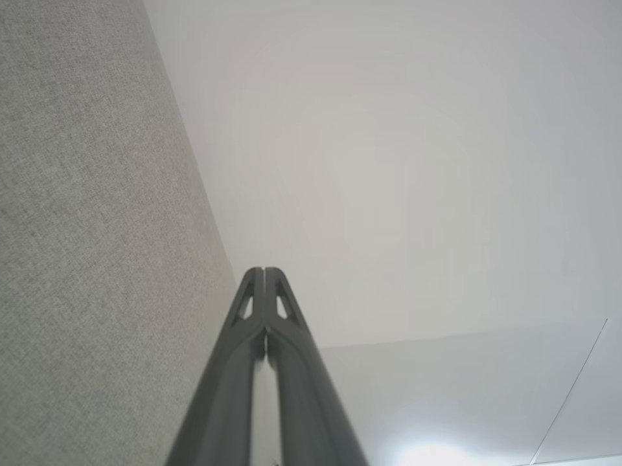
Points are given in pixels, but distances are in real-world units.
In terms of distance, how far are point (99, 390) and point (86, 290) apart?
6.4 centimetres

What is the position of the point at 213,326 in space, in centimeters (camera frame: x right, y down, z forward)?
(-10.9, 10.5, 35.0)

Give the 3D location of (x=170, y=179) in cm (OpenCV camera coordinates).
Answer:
(-14.2, -5.4, 30.7)

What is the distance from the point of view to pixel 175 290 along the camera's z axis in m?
0.282

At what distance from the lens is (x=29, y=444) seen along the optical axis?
13.9cm

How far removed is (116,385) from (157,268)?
9.4 centimetres

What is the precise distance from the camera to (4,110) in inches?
5.44

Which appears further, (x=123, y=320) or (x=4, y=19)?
(x=123, y=320)

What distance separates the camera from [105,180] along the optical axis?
0.208 metres

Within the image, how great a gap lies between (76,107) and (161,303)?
0.530 ft

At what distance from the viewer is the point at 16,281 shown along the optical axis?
0.455 ft

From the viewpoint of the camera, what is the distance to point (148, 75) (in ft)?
0.989

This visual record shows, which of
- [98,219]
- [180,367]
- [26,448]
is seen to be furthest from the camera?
[180,367]

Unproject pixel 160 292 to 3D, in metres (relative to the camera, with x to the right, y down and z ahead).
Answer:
(-0.128, 0.051, 0.258)

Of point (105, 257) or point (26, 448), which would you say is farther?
point (105, 257)

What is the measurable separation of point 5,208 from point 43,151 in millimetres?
42

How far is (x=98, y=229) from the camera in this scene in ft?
0.641

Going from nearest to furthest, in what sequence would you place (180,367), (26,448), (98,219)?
(26,448) → (98,219) → (180,367)

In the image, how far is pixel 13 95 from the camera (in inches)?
5.64

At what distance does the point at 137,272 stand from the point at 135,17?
265mm

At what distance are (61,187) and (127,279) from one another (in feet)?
0.265

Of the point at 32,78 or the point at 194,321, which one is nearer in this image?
the point at 32,78

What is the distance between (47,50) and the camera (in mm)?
169
